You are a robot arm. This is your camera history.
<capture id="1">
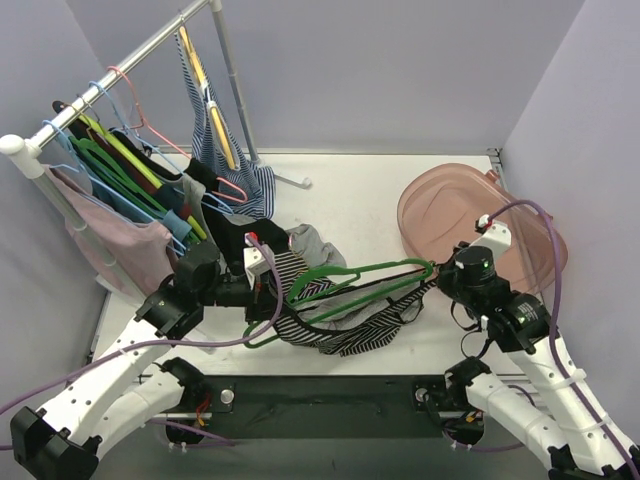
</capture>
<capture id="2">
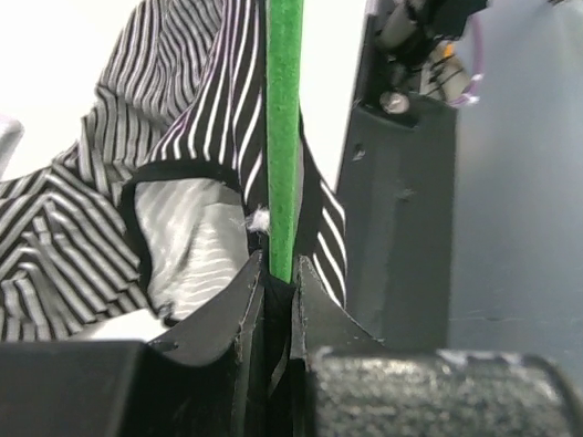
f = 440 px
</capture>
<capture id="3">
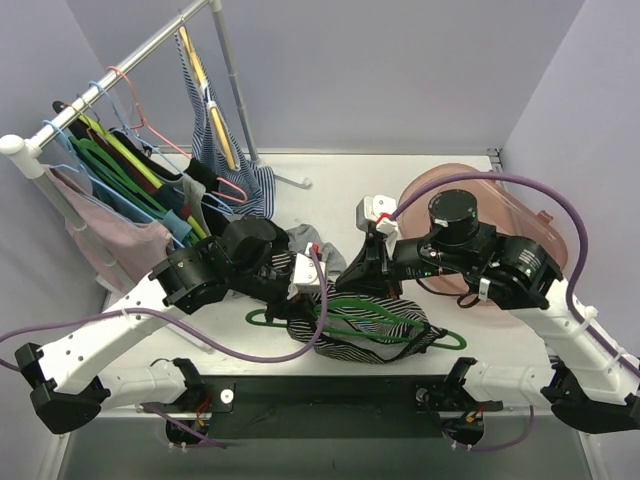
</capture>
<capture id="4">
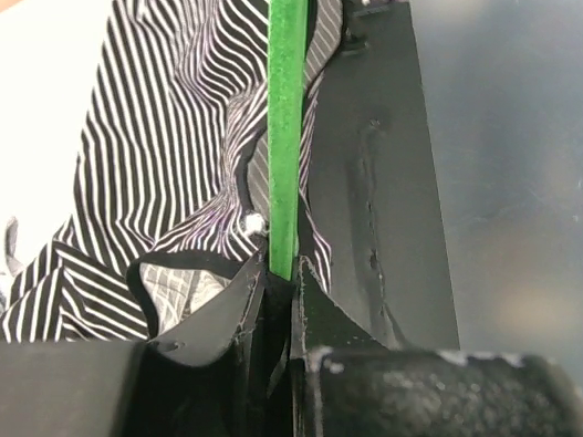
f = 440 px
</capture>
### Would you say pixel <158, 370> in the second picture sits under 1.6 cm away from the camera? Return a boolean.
false

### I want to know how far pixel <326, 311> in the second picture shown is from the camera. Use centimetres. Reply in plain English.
About 9.2 cm.

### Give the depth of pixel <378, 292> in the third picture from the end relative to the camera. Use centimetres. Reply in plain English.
Roughly 39.5 cm.

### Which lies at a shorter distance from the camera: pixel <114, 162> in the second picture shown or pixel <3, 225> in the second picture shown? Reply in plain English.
Should be pixel <3, 225> in the second picture shown.

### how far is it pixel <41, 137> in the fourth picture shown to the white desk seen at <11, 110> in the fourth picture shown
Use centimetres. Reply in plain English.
roughly 4.0 cm

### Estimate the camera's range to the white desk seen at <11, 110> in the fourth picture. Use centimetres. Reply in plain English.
It's roughly 41.0 cm from the lens.

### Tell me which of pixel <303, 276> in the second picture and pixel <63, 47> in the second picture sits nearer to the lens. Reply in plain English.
The nearer one is pixel <303, 276> in the second picture.

